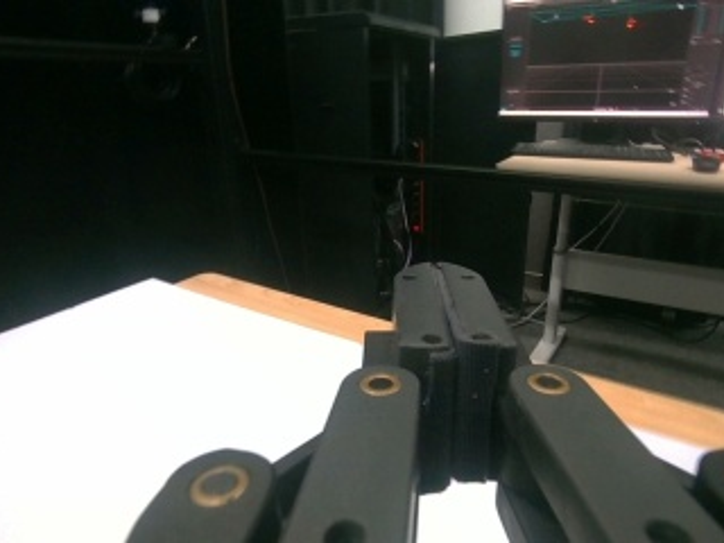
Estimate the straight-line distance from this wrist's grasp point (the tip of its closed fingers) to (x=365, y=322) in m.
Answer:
0.554

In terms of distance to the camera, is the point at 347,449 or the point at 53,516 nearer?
the point at 347,449

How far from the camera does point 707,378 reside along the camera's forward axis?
64.21 inches

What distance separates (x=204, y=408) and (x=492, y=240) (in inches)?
70.15

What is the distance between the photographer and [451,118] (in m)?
2.169

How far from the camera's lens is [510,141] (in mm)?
1975

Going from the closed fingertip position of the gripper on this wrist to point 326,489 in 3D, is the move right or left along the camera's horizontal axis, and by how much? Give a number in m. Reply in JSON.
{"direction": "left", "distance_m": 0.017}

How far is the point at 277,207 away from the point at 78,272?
2.366 ft

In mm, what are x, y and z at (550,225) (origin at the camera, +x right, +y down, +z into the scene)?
(764, -187, 1958)

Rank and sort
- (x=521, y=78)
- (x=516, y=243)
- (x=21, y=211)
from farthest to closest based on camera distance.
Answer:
(x=516, y=243)
(x=521, y=78)
(x=21, y=211)

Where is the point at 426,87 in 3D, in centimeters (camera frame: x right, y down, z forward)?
(28.9, -82.4, 218.5)

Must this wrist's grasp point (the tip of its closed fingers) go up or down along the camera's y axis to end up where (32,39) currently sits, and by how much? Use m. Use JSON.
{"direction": "up", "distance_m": 0.527}

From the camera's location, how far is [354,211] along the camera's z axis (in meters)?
1.798

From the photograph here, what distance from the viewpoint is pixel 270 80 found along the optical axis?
1.553 metres

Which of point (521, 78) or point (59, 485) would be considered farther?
point (521, 78)

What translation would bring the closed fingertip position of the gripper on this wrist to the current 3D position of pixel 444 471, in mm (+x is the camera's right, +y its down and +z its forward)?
(1, 26, -33)

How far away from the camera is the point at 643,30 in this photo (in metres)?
1.401

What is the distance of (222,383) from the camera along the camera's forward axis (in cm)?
50.7

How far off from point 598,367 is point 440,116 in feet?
4.108

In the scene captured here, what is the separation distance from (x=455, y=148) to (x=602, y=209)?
67.4 cm

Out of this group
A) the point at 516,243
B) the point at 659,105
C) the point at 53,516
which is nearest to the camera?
the point at 53,516

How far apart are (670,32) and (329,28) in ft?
3.418

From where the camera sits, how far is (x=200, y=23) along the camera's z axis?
142.0 cm

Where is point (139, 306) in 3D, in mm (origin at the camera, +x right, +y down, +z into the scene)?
(-307, 49, 689)

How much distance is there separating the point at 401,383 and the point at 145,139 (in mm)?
1535

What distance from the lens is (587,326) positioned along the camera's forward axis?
2.003m

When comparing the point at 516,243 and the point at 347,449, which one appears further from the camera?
the point at 516,243
